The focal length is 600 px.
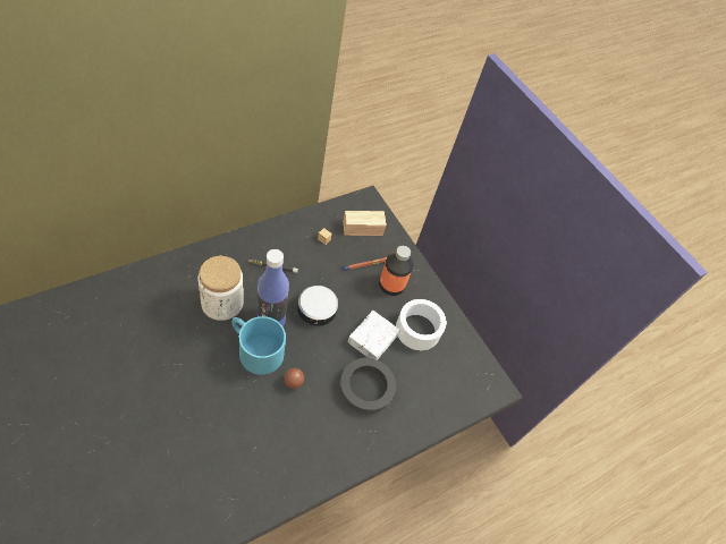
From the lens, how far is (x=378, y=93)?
269.7 cm

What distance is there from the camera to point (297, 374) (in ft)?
3.821

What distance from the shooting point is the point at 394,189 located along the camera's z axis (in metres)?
2.382

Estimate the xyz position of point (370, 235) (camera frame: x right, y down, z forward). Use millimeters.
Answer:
(17, -88, 1434)

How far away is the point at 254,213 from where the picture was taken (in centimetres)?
181.4

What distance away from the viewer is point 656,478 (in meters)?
1.873

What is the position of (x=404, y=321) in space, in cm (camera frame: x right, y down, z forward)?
(8.6, 10.3, 126.0)

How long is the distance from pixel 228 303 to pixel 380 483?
32.59 inches

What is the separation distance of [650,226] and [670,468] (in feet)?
3.632

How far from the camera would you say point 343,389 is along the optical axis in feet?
3.867

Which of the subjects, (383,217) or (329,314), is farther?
(383,217)

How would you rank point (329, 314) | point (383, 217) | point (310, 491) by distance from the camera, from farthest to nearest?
point (383, 217), point (329, 314), point (310, 491)

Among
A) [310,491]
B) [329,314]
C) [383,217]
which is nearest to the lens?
[310,491]

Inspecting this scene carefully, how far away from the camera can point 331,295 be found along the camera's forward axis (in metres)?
1.284

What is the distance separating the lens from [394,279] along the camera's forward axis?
4.255ft

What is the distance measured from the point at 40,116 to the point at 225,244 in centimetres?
45.5

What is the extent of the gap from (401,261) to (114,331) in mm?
603

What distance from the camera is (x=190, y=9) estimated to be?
118.6 cm

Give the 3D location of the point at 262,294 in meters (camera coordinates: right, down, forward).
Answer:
(-0.192, 0.042, 1.142)

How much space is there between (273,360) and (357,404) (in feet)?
0.600

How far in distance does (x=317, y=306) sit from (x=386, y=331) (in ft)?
0.505

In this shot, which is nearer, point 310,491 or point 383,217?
point 310,491
